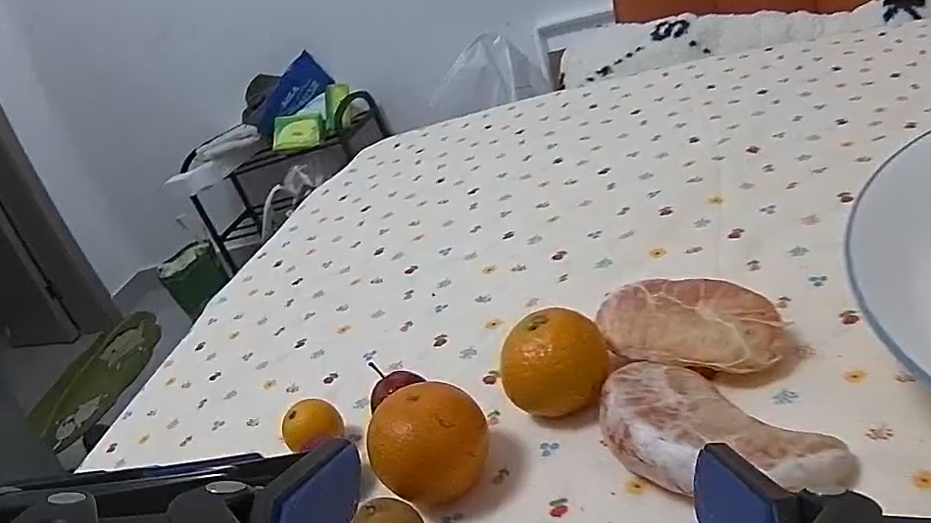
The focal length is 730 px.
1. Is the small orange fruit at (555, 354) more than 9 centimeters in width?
No.
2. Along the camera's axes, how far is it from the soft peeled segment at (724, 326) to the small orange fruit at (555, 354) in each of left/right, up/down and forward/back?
Left: 5.8 centimeters, down: 0.9 centimeters, forward: 0.3 centimeters.
